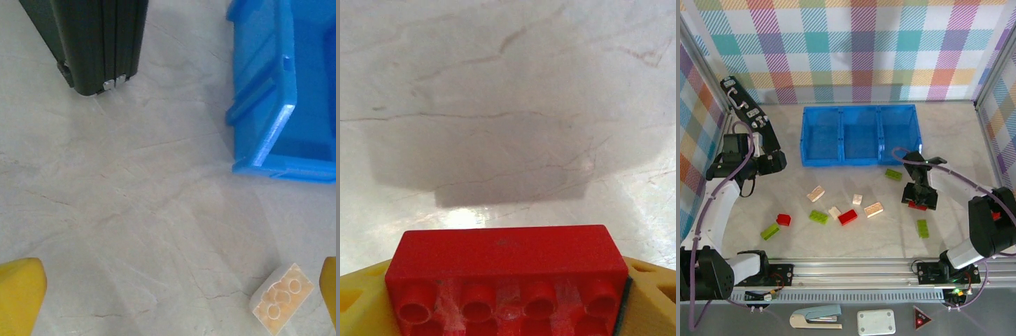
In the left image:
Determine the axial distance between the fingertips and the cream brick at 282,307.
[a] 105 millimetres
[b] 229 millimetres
a
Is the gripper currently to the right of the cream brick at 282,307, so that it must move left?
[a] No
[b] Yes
a
